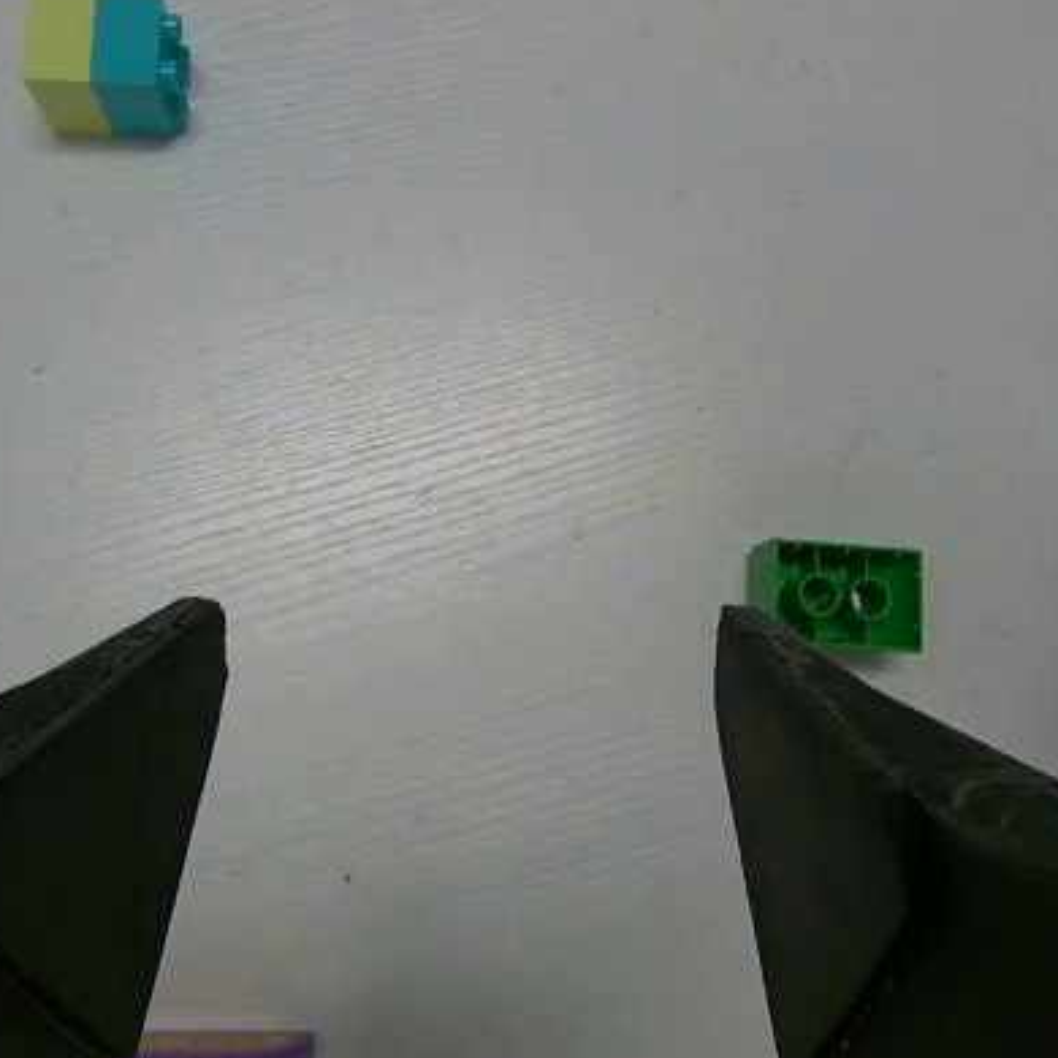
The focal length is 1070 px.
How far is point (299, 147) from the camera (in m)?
0.348
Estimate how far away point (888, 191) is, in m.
0.371
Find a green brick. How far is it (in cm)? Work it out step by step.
Location: (845, 595)
Endpoints: (750, 590), (921, 600)
Span in the image = √((921 - 750)² + (600 - 590)²) = 171 px
Actual span ≈ 5.2 cm
Depth = focal length · actual span / span in the image = 1070 · 5.2 / 171 = 32.5 cm
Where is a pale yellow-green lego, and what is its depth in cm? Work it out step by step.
Location: (63, 6)
Endpoints: (26, 65), (91, 59)
Span in the image = √((91 - 26)² + (65 - 59)²) = 65 px
Actual span ≈ 1.9 cm
Depth = focal length · actual span / span in the image = 1070 · 1.9 / 65 = 31.3 cm
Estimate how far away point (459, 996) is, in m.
0.306
